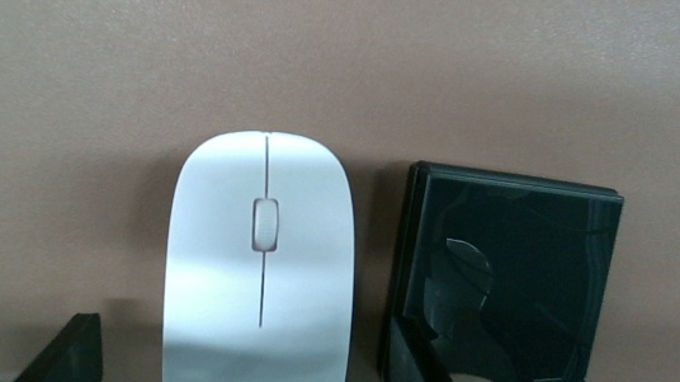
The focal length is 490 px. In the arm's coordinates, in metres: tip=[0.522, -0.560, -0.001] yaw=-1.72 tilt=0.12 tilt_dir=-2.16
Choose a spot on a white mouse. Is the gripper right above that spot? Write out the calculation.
White mouse: at (259, 283)
Going straight down, the gripper lands at: (247, 327)
Offset right in the image ≈ 0.004 m
Offset up in the image ≈ 0.021 m
Image right, in the arm's axes = (cos(yaw), sin(yaw)) = (cos(-1.72), sin(-1.72)) = (-0.149, -0.989)
Image up, in the arm's axes = (-sin(yaw), cos(yaw)) = (0.989, -0.149)
Move = offset right × image right + offset up × image up = 0.004 × (-0.149, -0.989) + 0.021 × (0.989, -0.149) = (0.020, -0.007) m
Goal = tip + move = (0.522, -0.560) + (0.020, -0.007) = (0.542, -0.567) m
Distance to move = √(0.020² + (-0.007)²) = 0.021 m
Lined up (within 0.02 m)? 0.021 ≥ 0.02, so no
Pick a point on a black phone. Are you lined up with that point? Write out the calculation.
Black phone: at (509, 276)
Going straight down, the gripper lands at: (247, 327)
Offset right in the image ≈ 0.086 m
Offset up in the image ≈ 0.017 m
Image right, in the arm's axes = (cos(yaw), sin(yaw)) = (cos(-1.72), sin(-1.72)) = (-0.149, -0.989)
Image up, in the arm's axes = (-sin(yaw), cos(yaw)) = (0.989, -0.149)
Move = offset right × image right + offset up × image up = 0.086 × (-0.149, -0.989) + 0.017 × (0.989, -0.149) = (0.004, -0.088) m
Goal = tip + move = (0.522, -0.560) + (0.004, -0.088) = (0.526, -0.648) m
Distance to move = √(0.004² + (-0.088)²) = 0.088 m
Lined up (within 0.02 m)? 0.088 ≥ 0.02, so no
